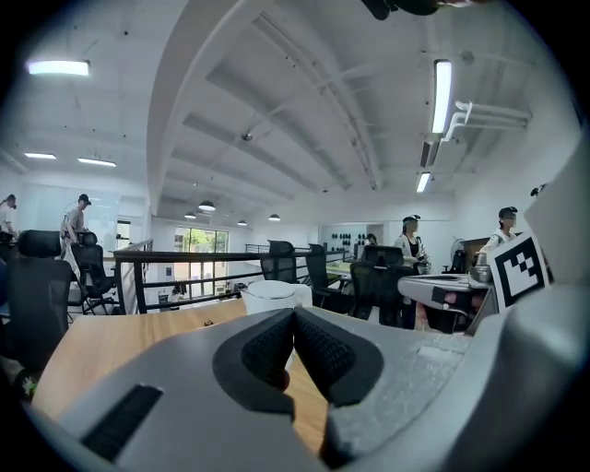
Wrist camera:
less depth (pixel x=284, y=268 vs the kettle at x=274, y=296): kettle at x=274, y=296
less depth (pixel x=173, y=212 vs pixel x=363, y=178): pixel x=363, y=178
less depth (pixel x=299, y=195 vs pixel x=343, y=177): pixel x=343, y=177
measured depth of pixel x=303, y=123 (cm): 244
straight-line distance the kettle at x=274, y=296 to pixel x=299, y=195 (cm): 655
